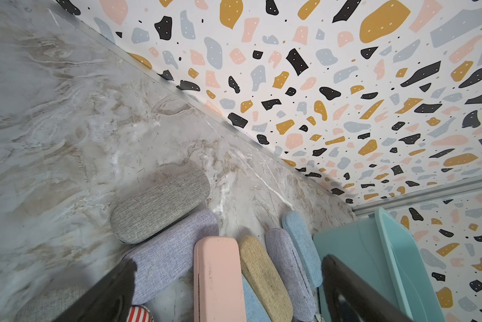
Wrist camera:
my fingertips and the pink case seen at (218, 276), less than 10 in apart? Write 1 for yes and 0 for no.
1
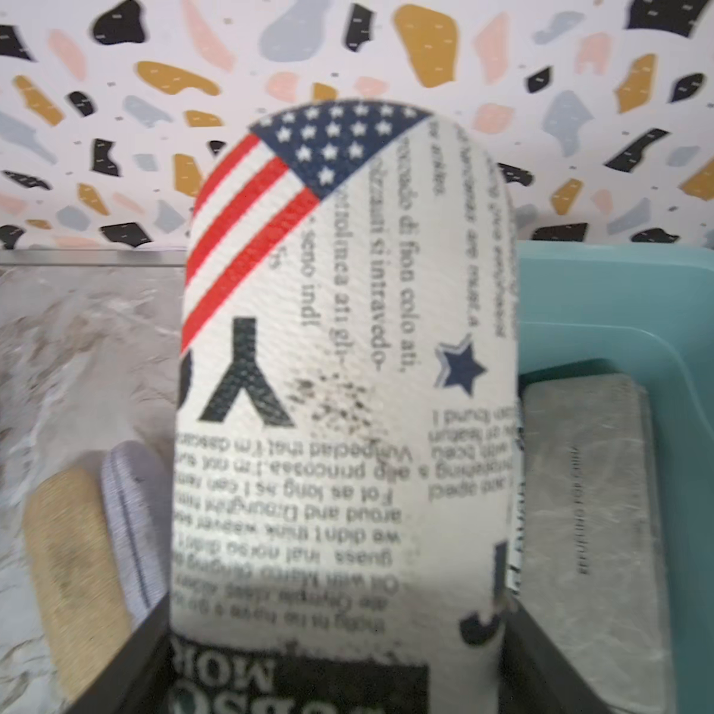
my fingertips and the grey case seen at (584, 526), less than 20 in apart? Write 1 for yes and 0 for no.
1
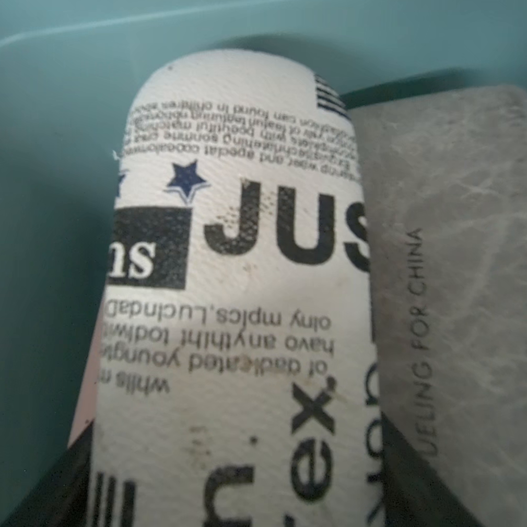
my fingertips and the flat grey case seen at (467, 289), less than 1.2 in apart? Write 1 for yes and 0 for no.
0
